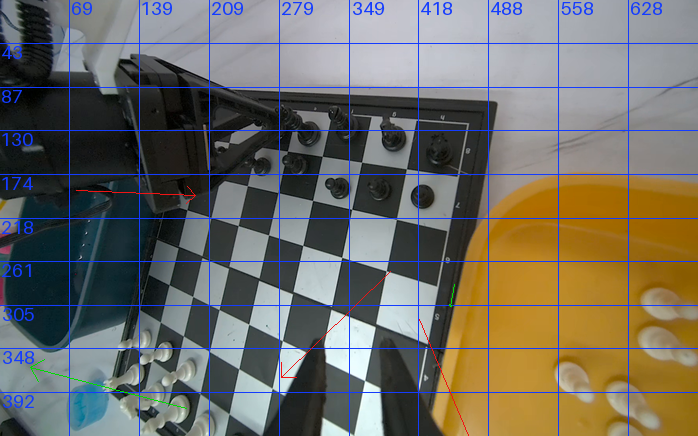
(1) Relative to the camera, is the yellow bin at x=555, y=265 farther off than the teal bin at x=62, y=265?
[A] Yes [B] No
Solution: [B] No
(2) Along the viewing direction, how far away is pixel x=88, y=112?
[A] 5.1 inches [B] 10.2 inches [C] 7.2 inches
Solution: [A] 5.1 inches
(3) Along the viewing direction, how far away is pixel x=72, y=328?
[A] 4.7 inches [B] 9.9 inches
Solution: [B] 9.9 inches
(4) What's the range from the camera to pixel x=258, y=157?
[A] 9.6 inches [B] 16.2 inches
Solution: [A] 9.6 inches
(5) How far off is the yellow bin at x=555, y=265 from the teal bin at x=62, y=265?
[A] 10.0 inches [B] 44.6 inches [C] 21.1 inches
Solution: [C] 21.1 inches
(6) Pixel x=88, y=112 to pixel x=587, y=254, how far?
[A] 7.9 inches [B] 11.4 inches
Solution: [B] 11.4 inches
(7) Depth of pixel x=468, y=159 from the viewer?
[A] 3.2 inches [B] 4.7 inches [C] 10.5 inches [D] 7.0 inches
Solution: [D] 7.0 inches
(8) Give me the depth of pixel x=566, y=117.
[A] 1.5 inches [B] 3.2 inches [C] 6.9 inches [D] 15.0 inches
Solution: [C] 6.9 inches
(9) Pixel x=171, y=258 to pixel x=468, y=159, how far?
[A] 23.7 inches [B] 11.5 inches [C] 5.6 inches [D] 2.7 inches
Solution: [B] 11.5 inches
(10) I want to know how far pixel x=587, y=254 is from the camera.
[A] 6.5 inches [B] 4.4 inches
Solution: [A] 6.5 inches
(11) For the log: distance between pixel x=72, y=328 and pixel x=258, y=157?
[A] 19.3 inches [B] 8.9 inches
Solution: [B] 8.9 inches
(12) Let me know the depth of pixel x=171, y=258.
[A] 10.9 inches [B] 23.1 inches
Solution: [A] 10.9 inches
